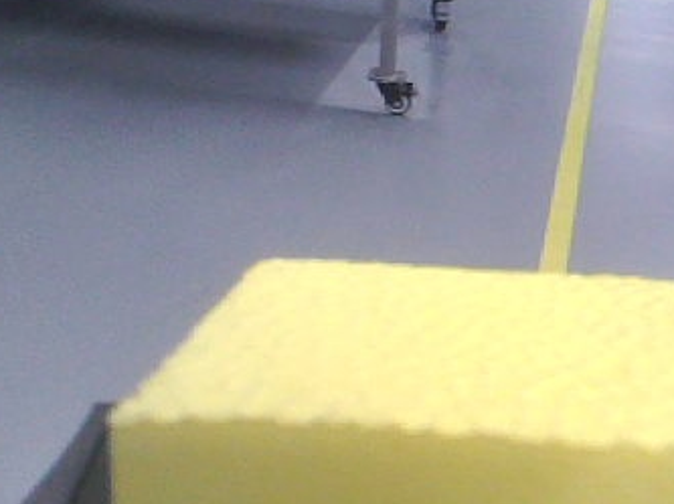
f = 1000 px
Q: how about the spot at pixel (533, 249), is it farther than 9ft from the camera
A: no
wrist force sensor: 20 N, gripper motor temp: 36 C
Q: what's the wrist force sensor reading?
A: The wrist force sensor reads 20 N.
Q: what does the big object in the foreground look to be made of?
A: It looks like it's made of foam.
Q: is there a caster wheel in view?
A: Yes, there's a caster at the bottom of a leg near the top of the photo.
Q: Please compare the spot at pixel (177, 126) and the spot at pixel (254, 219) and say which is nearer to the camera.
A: the spot at pixel (254, 219)
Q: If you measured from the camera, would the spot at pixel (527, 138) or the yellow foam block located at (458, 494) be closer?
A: the yellow foam block located at (458, 494)
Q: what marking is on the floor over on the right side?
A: a straight yellow stripe
